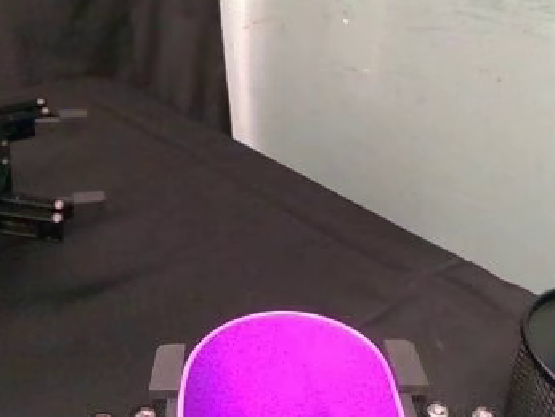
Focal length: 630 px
Input: Determine whether point x=204, y=188 is positioned at a distance of less than 40 inches from the camera.
a) No
b) Yes
Output: b
Input: Determine whether point x=98, y=129 is positioned at a distance of less than 20 inches from the camera.
a) Yes
b) No
Output: b
Input: Determine whether point x=526, y=380 is positioned at a distance of less than 5.7 inches from the camera.
a) Yes
b) No
Output: b
Input: Determine whether point x=400, y=149 is positioned at a distance of less than 60 inches from the camera.
a) No
b) Yes
Output: b
Input: Determine whether point x=153, y=193 is positioned at a distance of less than 40 inches from the camera.
a) No
b) Yes
Output: b
